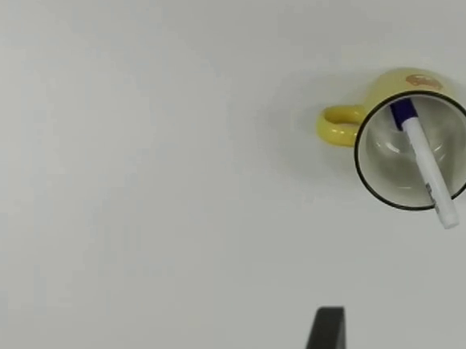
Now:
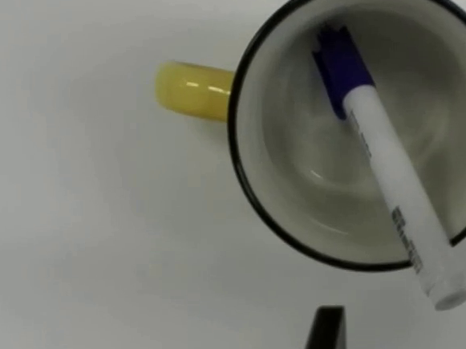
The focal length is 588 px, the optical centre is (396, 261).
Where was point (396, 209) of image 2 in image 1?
[427, 184]
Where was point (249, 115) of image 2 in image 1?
[362, 138]
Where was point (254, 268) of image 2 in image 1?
[354, 197]
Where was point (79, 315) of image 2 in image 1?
[266, 222]
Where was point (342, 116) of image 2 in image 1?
[401, 130]
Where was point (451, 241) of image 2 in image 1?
[452, 198]
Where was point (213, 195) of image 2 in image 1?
[333, 161]
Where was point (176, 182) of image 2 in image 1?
[314, 155]
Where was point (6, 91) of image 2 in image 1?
[232, 116]
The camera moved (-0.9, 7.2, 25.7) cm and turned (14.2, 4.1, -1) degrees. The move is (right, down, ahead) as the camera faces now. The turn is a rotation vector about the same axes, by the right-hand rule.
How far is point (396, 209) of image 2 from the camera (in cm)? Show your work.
Match in image 1: (427, 184)
Lens distortion: small
With the camera's turn undone = (427, 184) rotated by (-14.2, -4.1, 1) degrees = (385, 331)
Disparity in y = 331 − 209 = 122 px
Pixels from centre = 331 − 261 = 70 px
Depth = (focal length × move down − pixels from centre × move ahead) ÷ disparity = (588 × 7.2 − 70 × 25.7) ÷ 122 = (4233.6 − 1799) ÷ 122 = 2434.6 ÷ 122 = 20.0 cm
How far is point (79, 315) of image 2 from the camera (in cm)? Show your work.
Match in image 1: (266, 222)
Lens distortion: small
With the camera's turn undone = (266, 222) rotated by (-14.2, -4.1, 1) degrees = (218, 367)
Disparity in x = 218 − 79 = 139 px
Pixels from centre = 218 − 396 = -178 px
Depth = (focal length × move right − pixels from centre × move ahead) ÷ disparity = (588 × (-0.9) − (-178) × 25.7) ÷ 139 = (-529.2 − (-4574.6)) ÷ 139 = 4045.4 ÷ 139 = 29.1 cm
